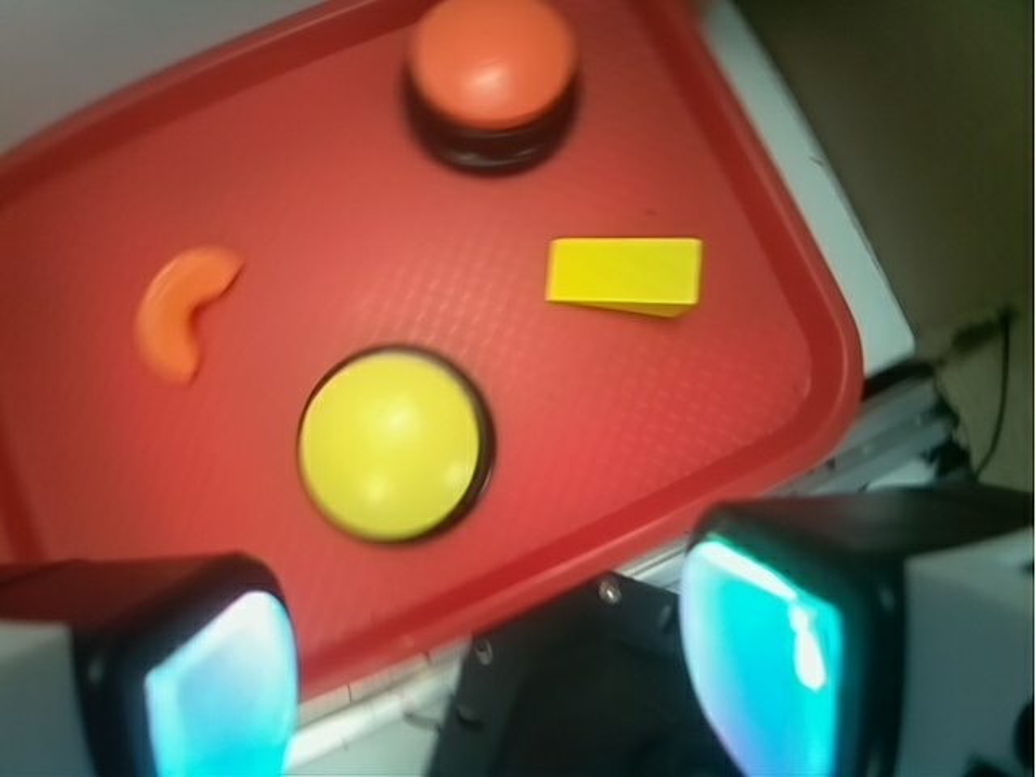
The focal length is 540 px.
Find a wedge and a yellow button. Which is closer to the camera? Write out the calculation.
Wedge: at (628, 274), depth: about 24.1 cm
Yellow button: at (394, 445), depth: about 21.1 cm
Compare the depths: 21.1 < 24.1
Answer: yellow button
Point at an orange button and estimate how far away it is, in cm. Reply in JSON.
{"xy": [491, 72], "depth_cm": 22.8}
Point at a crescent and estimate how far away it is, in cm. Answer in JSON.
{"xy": [182, 308], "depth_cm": 24.2}
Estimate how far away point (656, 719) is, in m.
0.214
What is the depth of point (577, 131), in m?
0.264
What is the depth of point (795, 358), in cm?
25.6
